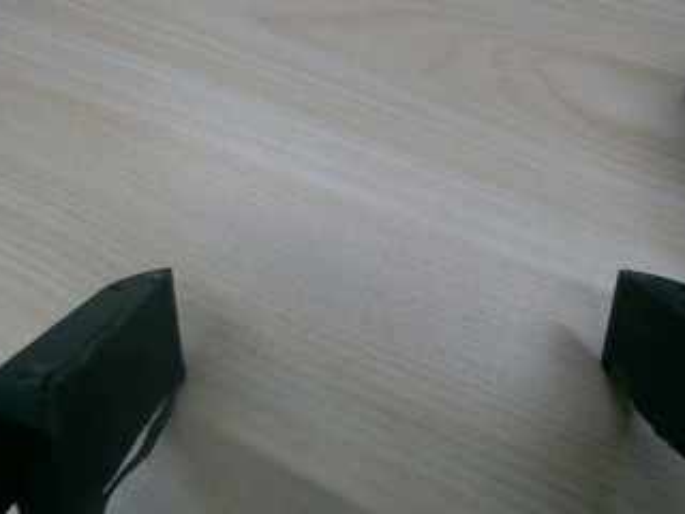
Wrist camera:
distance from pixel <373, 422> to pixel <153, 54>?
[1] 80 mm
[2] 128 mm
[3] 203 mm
[2]
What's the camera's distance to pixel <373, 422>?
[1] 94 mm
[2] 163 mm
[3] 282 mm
[1]
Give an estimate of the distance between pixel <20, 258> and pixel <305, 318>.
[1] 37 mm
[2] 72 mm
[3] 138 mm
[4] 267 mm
[2]
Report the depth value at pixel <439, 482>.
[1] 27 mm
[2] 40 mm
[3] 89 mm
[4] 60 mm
[3]
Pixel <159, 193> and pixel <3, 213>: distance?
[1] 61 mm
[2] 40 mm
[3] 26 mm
[2]
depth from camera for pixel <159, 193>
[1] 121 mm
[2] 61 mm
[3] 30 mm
[1]
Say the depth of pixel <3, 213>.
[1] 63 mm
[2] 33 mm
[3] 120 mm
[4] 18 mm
[3]
